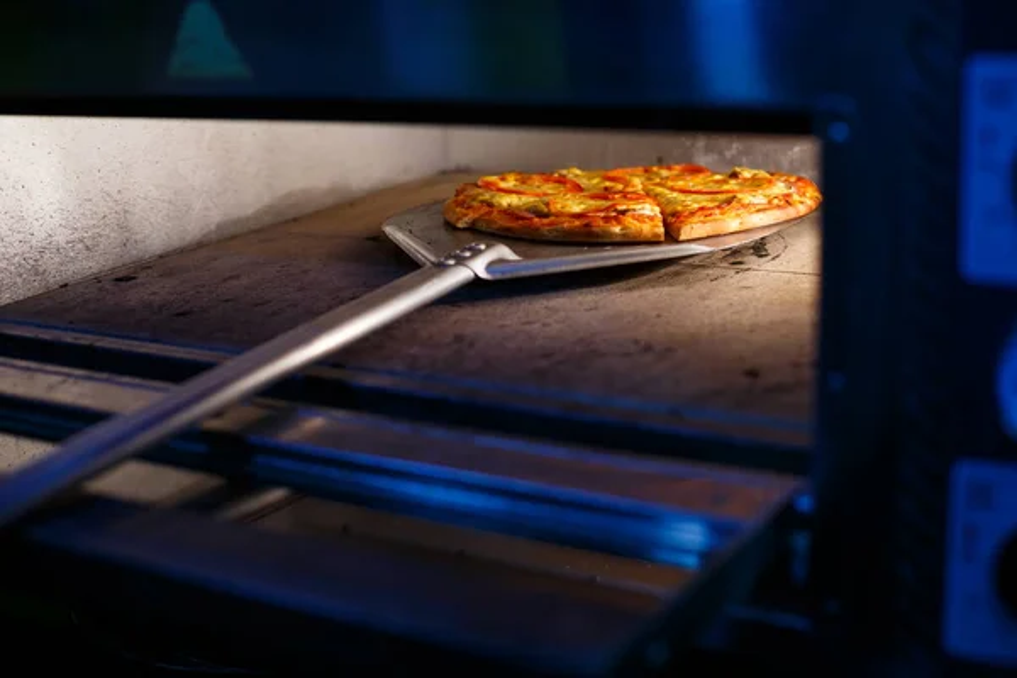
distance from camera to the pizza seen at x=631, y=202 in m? 1.44
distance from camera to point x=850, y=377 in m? 0.89
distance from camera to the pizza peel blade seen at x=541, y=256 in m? 1.31
